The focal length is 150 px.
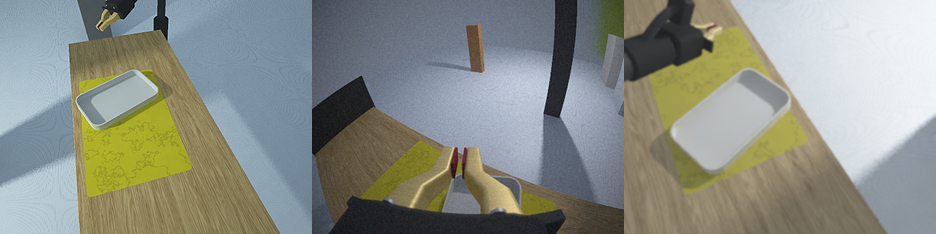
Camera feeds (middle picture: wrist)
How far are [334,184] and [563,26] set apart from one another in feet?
5.881

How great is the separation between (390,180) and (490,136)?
108.0 cm

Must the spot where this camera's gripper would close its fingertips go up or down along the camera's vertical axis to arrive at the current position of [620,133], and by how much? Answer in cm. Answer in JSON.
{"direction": "down", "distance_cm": 16.7}

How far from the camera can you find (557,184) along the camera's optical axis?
2.933 ft

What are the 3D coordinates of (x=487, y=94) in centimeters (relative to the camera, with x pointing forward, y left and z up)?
(201.6, -27.0, 30.6)

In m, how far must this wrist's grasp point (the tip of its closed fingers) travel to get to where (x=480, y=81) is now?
2.330

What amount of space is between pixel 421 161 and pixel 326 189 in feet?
1.575

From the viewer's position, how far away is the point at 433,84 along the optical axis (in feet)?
8.286

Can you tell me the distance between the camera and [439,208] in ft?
1.137

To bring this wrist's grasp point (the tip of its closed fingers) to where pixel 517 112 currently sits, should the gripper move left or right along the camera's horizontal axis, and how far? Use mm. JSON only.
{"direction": "right", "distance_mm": 561}

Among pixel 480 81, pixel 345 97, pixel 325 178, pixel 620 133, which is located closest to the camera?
pixel 325 178

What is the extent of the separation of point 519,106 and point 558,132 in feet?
1.904

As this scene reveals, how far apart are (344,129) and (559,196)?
109.3cm

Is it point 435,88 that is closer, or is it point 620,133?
point 620,133

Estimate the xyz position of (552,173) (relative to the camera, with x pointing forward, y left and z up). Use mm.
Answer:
(980, -657, -440)

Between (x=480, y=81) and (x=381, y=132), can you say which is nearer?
(x=381, y=132)

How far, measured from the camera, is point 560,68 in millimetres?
1162

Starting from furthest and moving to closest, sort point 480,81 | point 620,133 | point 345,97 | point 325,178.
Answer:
point 480,81, point 620,133, point 345,97, point 325,178

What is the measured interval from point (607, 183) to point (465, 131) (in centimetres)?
143.2

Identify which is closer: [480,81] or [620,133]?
[620,133]

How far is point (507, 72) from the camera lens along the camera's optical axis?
2555 millimetres

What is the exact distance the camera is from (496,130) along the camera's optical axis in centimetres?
145.1

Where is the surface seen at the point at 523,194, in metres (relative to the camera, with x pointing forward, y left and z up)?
(0.347, -0.150, -0.210)

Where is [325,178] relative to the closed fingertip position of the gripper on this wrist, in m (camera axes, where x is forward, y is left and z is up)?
(0.311, 0.646, -0.249)

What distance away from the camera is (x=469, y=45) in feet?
8.035

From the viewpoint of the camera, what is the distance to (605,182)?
0.767 m

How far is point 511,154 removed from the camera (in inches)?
47.13
